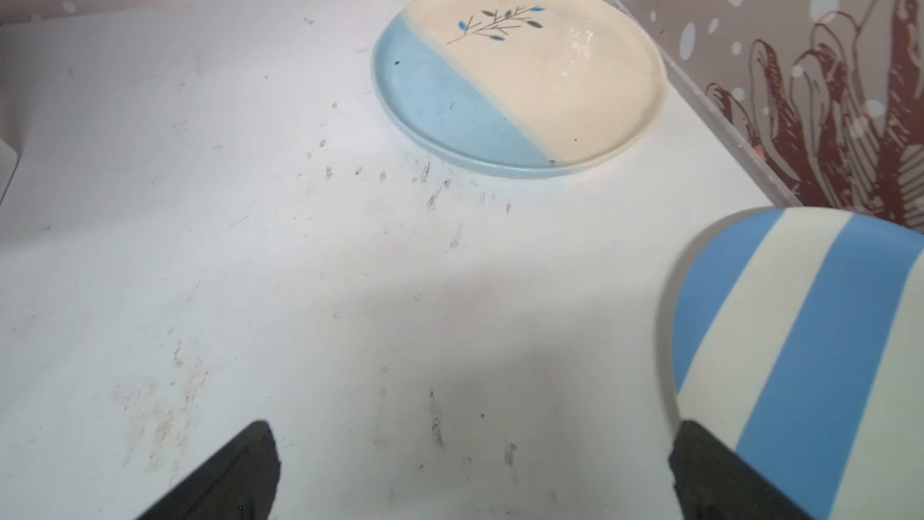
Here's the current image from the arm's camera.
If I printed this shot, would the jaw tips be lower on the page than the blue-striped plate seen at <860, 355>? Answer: Yes.
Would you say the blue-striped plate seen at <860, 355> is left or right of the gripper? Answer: Right.
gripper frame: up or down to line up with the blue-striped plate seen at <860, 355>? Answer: Down.
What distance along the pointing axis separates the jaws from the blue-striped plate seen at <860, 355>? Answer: Approx. 3.1 in.
